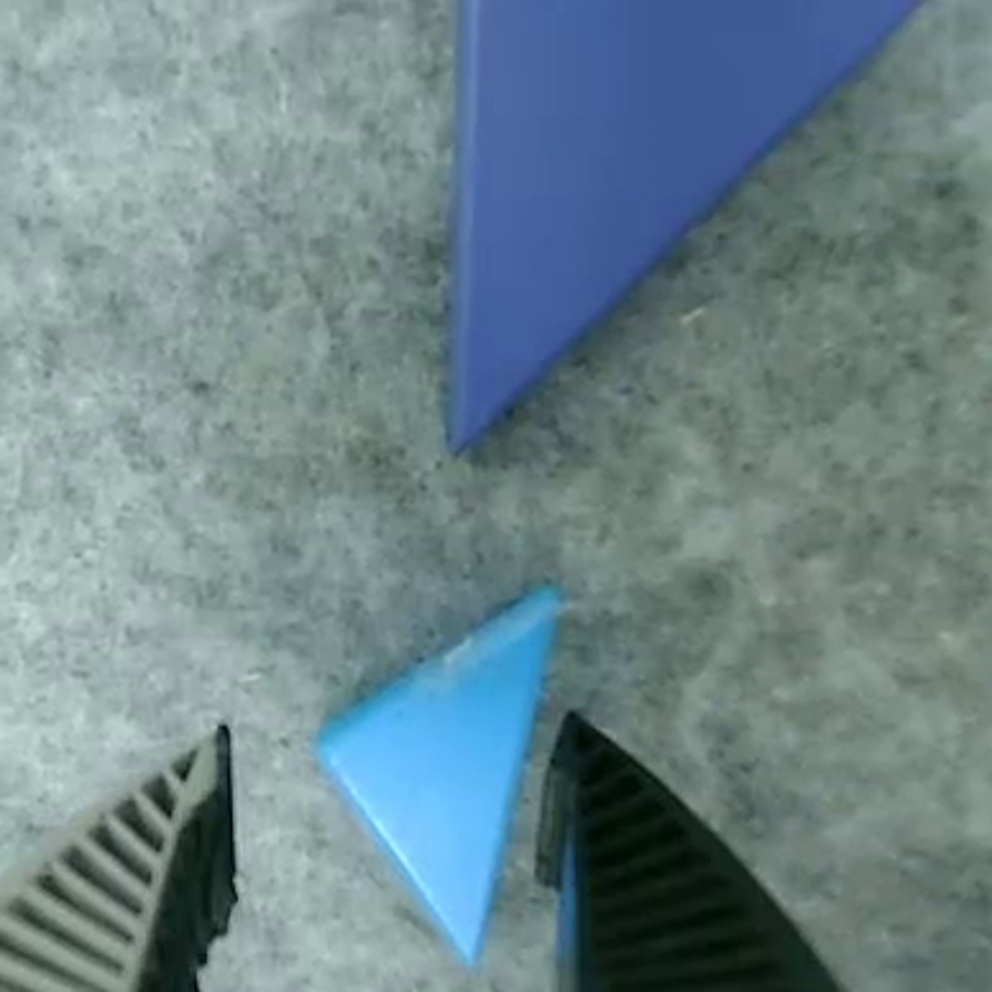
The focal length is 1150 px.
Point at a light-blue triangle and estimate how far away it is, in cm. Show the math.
Position in the image: (443, 760)
Opposite edges: (325, 730), (519, 778)
Size in the image = √((519 - 325)² + (778 - 730)²) = 200 px
Physical size ≈ 2.4 cm
Depth = focal length · physical size / size in the image = 1150 · 2.4 / 200 = 13.8 cm
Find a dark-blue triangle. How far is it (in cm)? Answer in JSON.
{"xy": [627, 149], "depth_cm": 12.2}
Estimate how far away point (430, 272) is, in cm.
13.4
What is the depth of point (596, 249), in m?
0.12
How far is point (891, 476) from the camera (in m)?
0.14
